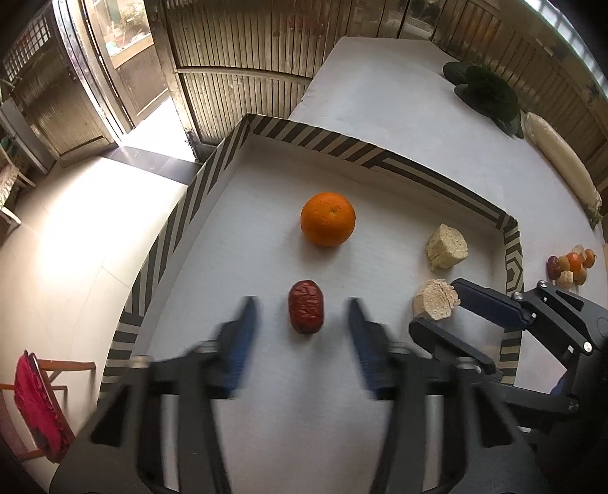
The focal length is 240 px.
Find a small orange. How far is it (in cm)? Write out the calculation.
Position in the image: (328, 215)
Opposite edges: (300, 219), (355, 219)
Size in pixels = 355 - 300 = 55 px
Actual size ≈ 3.1 cm
Distance = focal length * actual size / size in pixels = 240 * 3.1 / 55 = 13.5 cm
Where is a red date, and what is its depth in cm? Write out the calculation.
Position in the image: (304, 301)
Opposite edges: (305, 280), (306, 334)
Size in pixels = sqrt((306 - 305)^2 + (334 - 280)^2) = 54 px
Actual size ≈ 2.8 cm
Distance = focal length * actual size / size in pixels = 240 * 2.8 / 54 = 12.4 cm
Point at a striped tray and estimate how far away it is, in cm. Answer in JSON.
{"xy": [347, 148], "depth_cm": 14.3}
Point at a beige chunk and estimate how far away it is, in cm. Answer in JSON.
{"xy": [446, 246], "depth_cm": 12.9}
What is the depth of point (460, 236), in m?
0.138
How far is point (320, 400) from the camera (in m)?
0.111
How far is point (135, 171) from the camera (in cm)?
111.0
